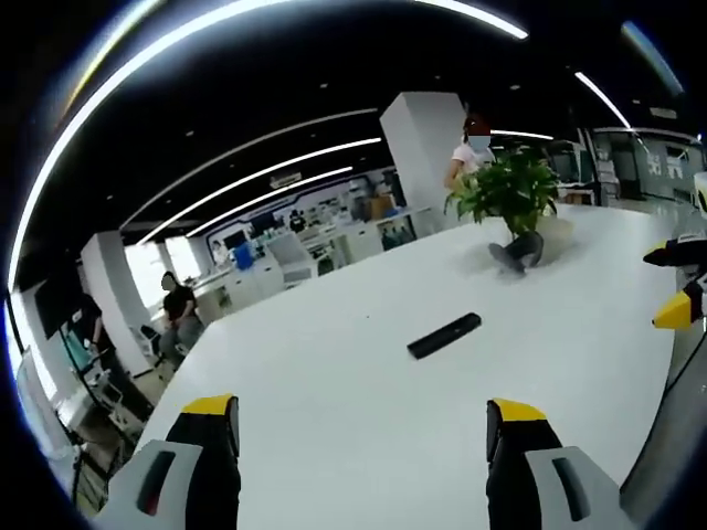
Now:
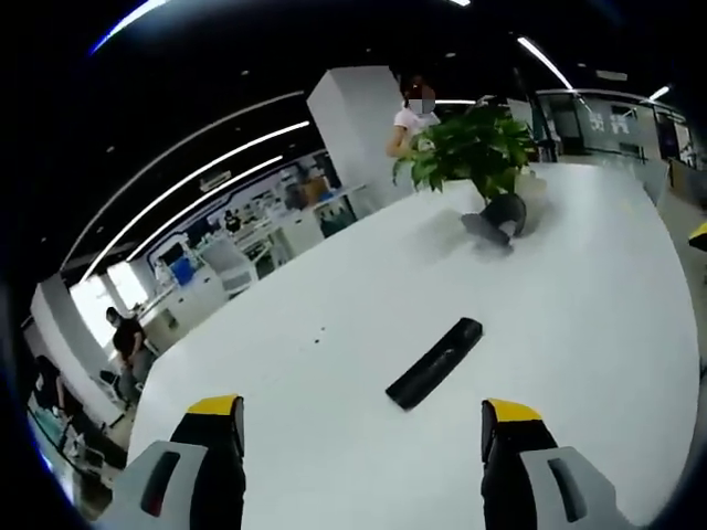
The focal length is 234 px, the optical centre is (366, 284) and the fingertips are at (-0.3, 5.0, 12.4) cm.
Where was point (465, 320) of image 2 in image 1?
[472, 314]
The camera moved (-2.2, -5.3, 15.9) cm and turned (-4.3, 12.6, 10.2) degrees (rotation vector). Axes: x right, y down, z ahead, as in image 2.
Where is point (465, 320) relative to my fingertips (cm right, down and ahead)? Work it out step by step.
Match in image 1: (472, 314)
Lens distortion: too large to triangulate
Depth by eye ~ 29.5 cm
Right of the camera ~ 13.5 cm
Down from the camera ~ 4.9 cm
From the fingertips = (right, down, depth) - fingertips = (13.5, 4.9, 29.5) - (-0.3, 5.0, 12.4) = (13.8, -0.1, 17.1) cm
Between the fingers? no
